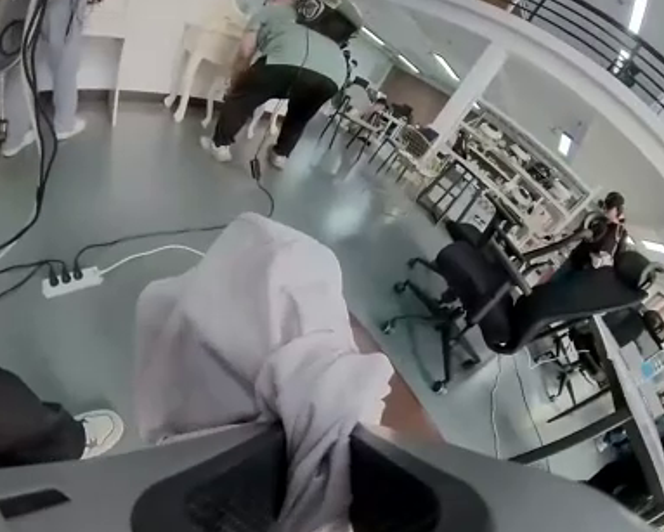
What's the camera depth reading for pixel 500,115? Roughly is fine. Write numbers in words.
Ten feet.
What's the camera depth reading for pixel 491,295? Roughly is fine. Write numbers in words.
Three feet.
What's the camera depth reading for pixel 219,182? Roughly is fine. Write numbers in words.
Five feet.
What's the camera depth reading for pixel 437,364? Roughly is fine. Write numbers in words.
Four feet.
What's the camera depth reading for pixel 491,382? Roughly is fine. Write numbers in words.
Five feet.
